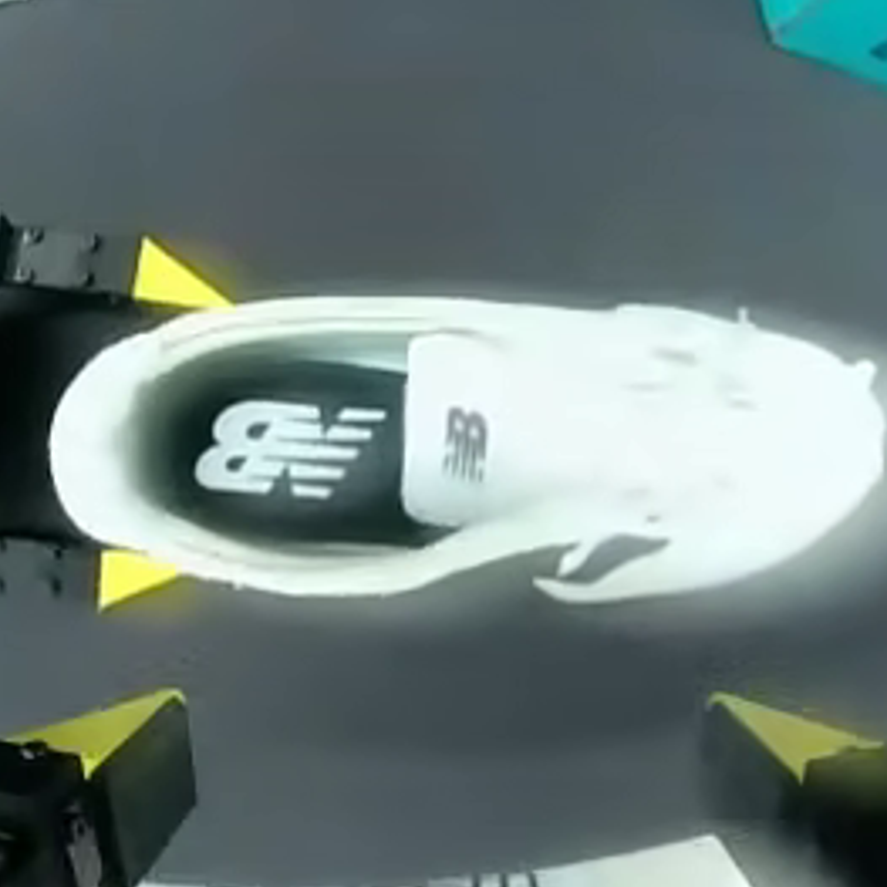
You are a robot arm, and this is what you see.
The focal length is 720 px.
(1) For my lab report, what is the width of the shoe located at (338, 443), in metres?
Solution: 0.070 m
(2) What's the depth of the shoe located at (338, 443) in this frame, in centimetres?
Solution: 22.8 cm
